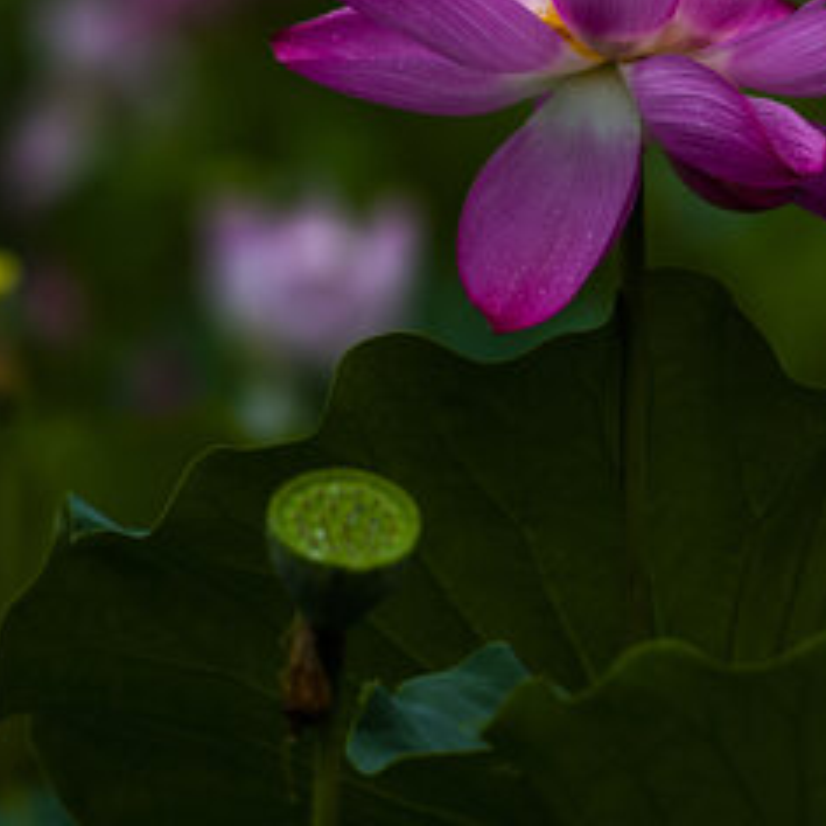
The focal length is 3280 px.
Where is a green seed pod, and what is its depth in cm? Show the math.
Location: (341, 544)
Opposite edges: (309, 624), (365, 474)
Size in the image = sqrt((365 - 309)^2 + (624 - 474)^2) = 160 px
Actual size: about 4.9 cm
Distance = focal length * actual size / size in the image = 3280 * 4.9 / 160 = 100.5 cm
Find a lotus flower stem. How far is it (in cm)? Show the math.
Location: (635, 411)
Opposite edges: (635, 197), (642, 635)
Size in the image = sqrt((642 - 635)^2 + (635 - 197)^2) = 438 px
Actual size: about 14.8 cm
Distance = focal length * actual size / size in the image = 3280 * 14.8 / 438 = 110.8 cm
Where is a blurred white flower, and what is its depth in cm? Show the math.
Location: (309, 274)
Opposite edges: (208, 274), (414, 271)
Size in the image = sqrt((414 - 208)^2 + (274 - 271)^2) = 206 px
Actual size: about 12.9 cm
Distance = focal length * actual size / size in the image = 3280 * 12.9 / 206 = 205.4 cm
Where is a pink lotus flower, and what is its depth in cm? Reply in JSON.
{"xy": [617, 36], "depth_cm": 111.9}
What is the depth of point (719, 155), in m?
1.091
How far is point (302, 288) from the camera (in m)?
2.031
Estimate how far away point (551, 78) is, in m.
1.131
